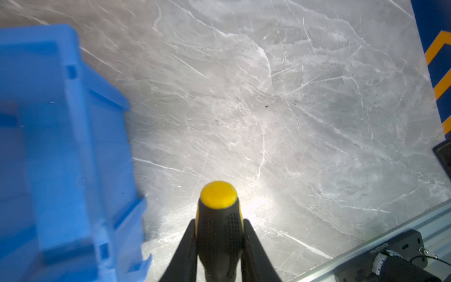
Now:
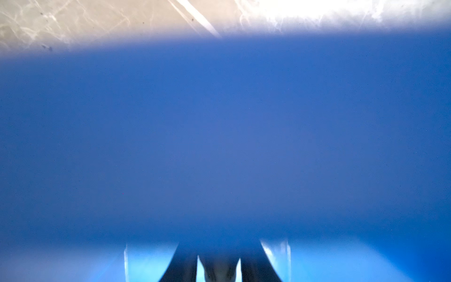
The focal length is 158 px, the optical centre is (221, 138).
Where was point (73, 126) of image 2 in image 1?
out of view
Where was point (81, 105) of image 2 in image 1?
out of view
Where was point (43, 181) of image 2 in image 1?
out of view
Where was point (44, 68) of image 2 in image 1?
out of view
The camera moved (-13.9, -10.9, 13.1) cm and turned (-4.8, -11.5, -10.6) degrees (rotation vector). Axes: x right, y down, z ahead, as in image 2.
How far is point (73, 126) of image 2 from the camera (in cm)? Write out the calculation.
In image 1: out of view, so can't triangulate
Estimated depth ≈ 12.4 cm
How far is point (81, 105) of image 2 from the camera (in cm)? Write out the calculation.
In image 1: out of view, so can't triangulate
Estimated depth ≈ 12.3 cm
